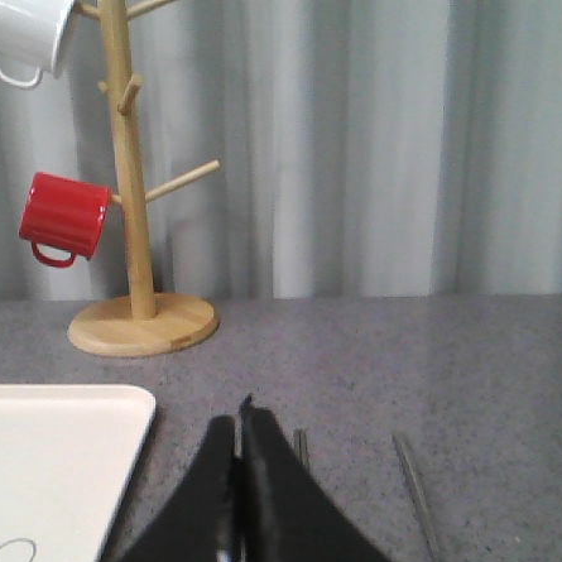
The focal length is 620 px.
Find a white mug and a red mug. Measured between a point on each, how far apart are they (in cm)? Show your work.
White mug: pixel (27, 39), depth ≈ 50.5 cm
Red mug: pixel (62, 219), depth ≈ 54.7 cm
Offset across the image ≈ 14.1 cm
Depth offset = 54.7 - 50.5 = 4.2 cm
Distance = sqrt(offset across the image^2 + depth offset^2) = sqrt(14.1^2 + 4.2^2) = 14.7 cm
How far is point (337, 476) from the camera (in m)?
0.395
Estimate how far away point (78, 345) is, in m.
0.591
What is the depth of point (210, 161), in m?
0.667
